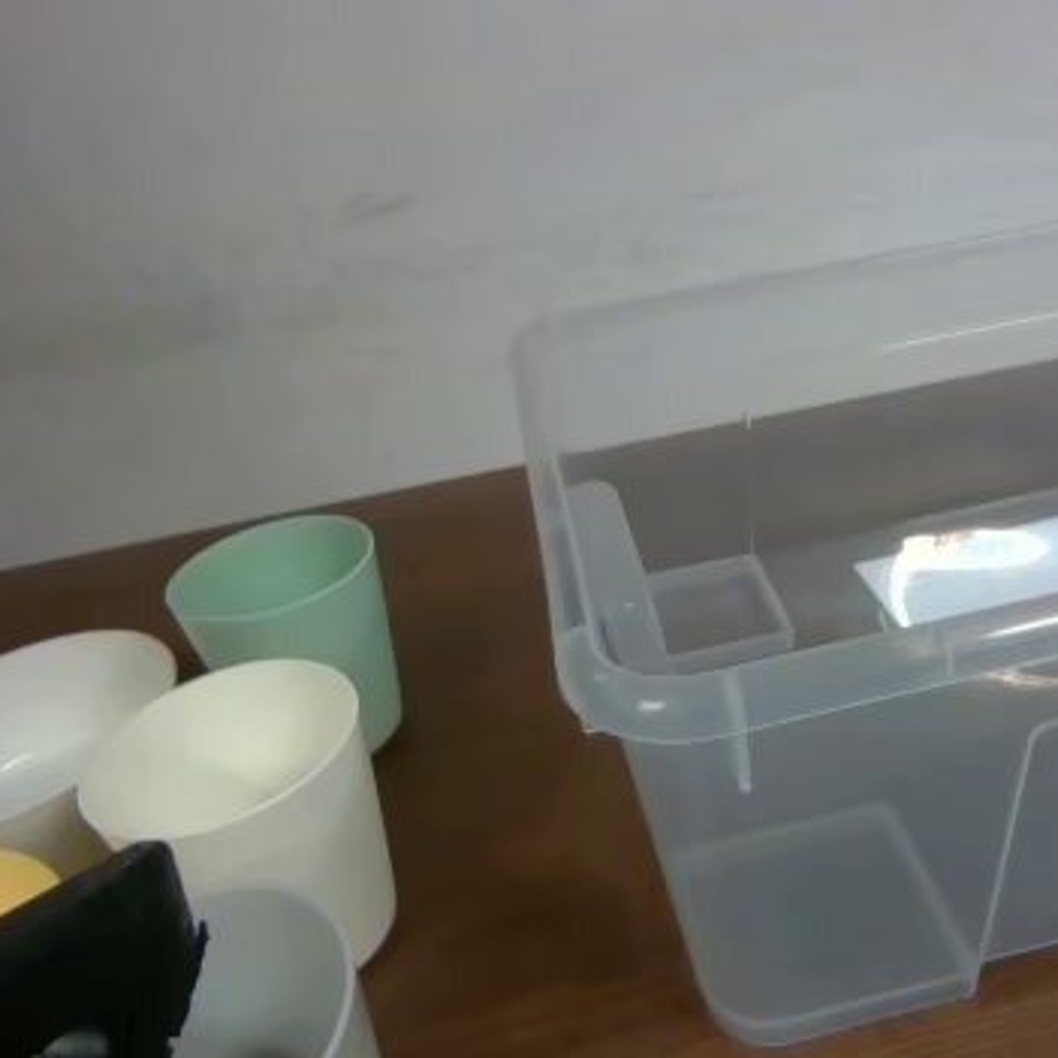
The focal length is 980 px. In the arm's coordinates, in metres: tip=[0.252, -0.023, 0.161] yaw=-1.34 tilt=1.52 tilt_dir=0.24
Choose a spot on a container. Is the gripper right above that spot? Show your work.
Container: at (227, 779)
Where the gripper would land: below the image
Offset right in the image ≈ -0.161 m
Offset up in the image ≈ 0.171 m
Image right, in the arm's axes = (cos(yaw), sin(yaw)) = (cos(-1.34), sin(-1.34)) = (0.229, -0.973)
Image up, in the arm's axes = (-sin(yaw), cos(yaw)) = (0.973, 0.229)
Move = offset right · image right + offset up · image up = -0.161 · (0.229, -0.973) + 0.171 · (0.973, 0.229) = (0.130, 0.196) m
New position = tip + move = (0.252, -0.023) + (0.130, 0.196) = (0.382, 0.173) m
Length of the move = √(0.130² + 0.196²) = 0.235 m
Lined up (within 0.02 m)? 0.235 ≥ 0.02, so no
